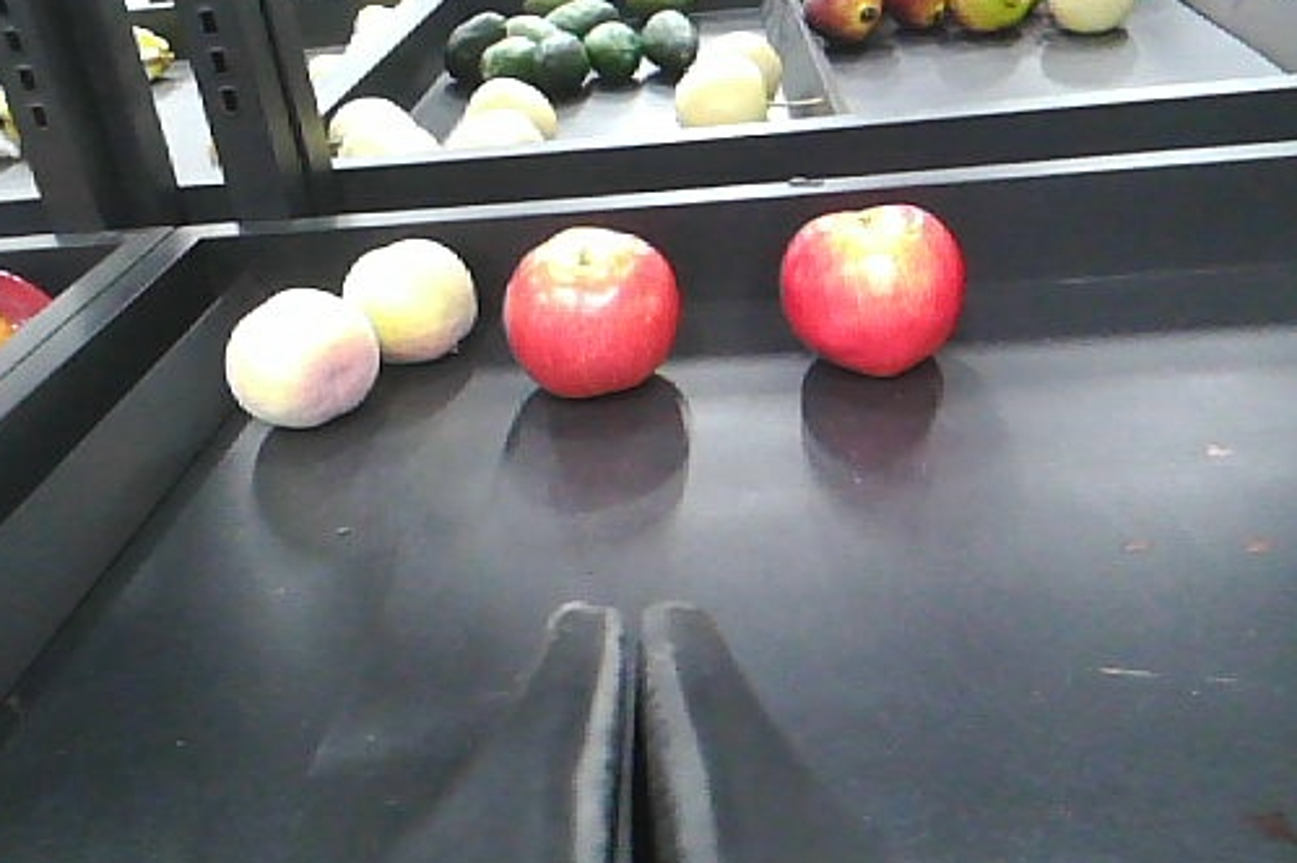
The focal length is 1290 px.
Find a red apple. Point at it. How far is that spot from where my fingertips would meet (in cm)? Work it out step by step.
Where the fingertips would meet: pixel (627, 706), depth ≈ 12.0 cm
Red apple: pixel (591, 310), depth ≈ 68.1 cm
Forward = object depth − fingertip depth = 68.1 − 12.0 = 56.1 cm
Right of the fingertips ≈ -1.9 cm
Down from the fingertips ≈ -6.9 cm
Total distance = √(forward² + right² + down²) = √(56.1² + (-1.9)² + (-6.9)²) = 56.6 cm
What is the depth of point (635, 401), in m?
0.720
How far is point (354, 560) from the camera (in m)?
0.610
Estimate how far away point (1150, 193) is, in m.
0.759
